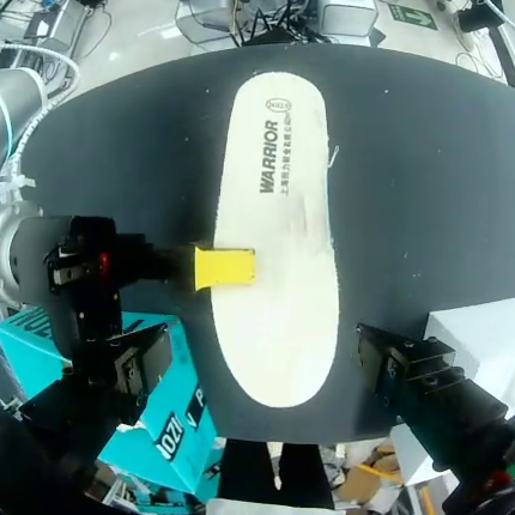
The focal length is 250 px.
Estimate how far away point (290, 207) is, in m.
0.157
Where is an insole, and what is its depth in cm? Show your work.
Pixel: (278, 322)
Endpoints: (214, 243), (329, 237)
Span in the image = √((329 - 214)² + (243 - 237)²) = 115 px
Real span ≈ 7.2 cm
Distance from the camera = focal length × real span / span in the image = 250 × 7.2 / 115 = 15.7 cm
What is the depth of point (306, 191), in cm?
15.6
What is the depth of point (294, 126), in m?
0.156
